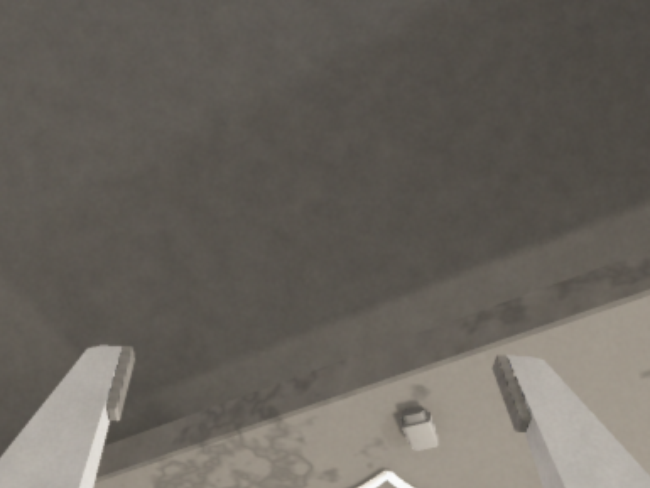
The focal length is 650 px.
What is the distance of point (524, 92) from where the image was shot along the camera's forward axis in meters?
1.229

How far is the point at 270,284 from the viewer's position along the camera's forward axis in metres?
1.440

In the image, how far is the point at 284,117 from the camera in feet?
4.002

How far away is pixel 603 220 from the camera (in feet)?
4.593

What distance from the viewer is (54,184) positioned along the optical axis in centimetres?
126.1

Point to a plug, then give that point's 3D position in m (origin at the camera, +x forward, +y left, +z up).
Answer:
[419, 428], at (0.375, -0.053, -0.106)

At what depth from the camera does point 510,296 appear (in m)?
1.501

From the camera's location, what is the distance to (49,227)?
1.316 meters

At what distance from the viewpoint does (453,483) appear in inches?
16.58
